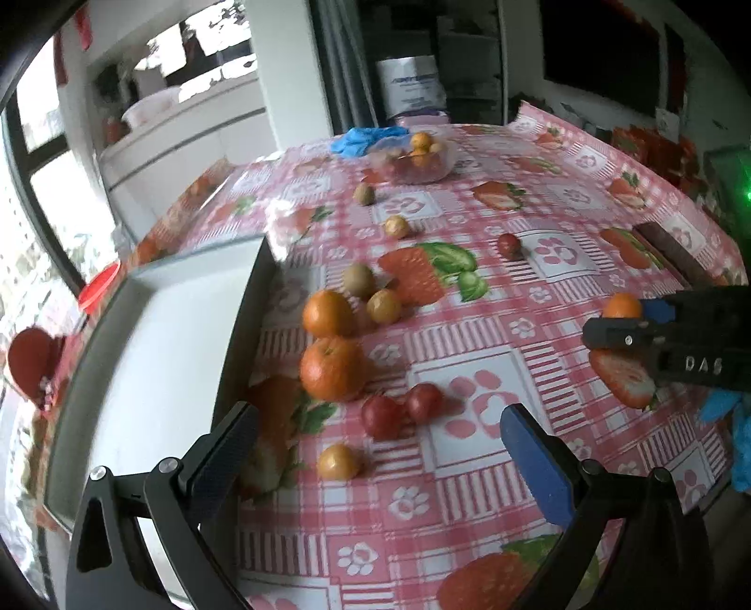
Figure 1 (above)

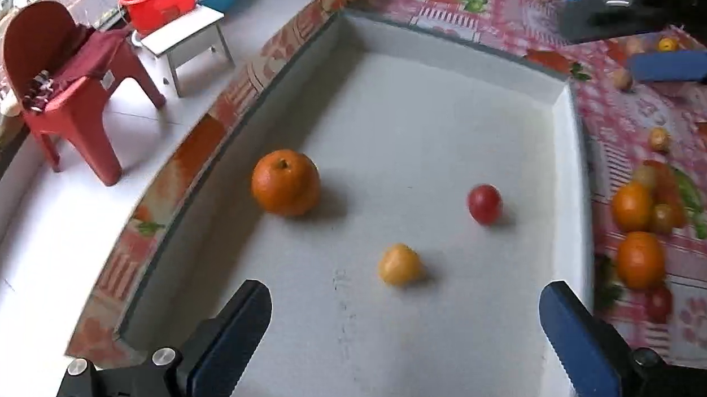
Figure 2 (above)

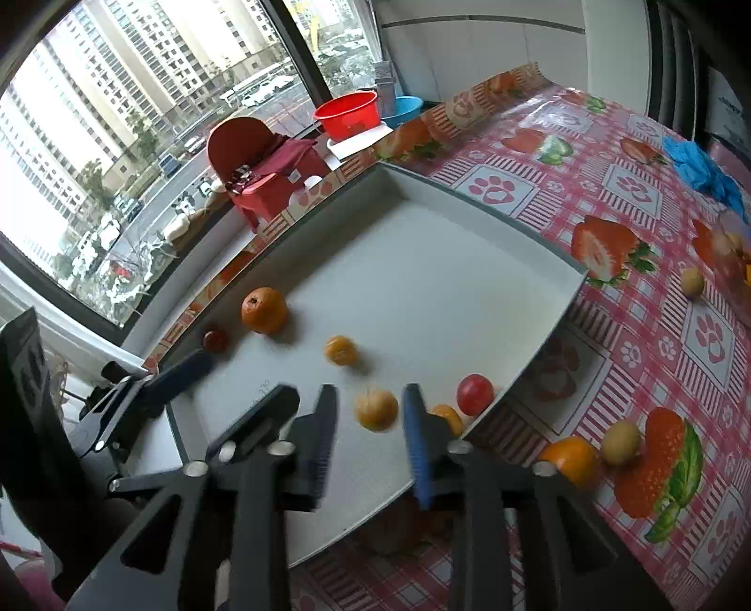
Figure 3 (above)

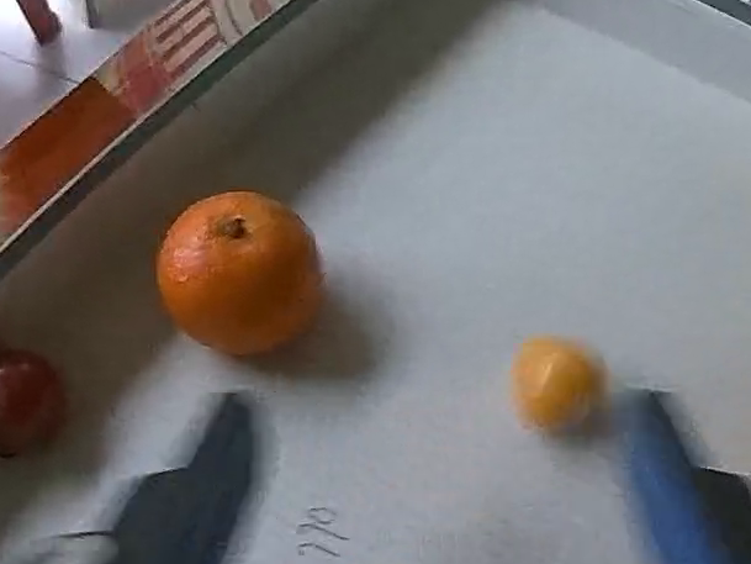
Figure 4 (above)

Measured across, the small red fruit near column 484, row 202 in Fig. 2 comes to 0.8in.
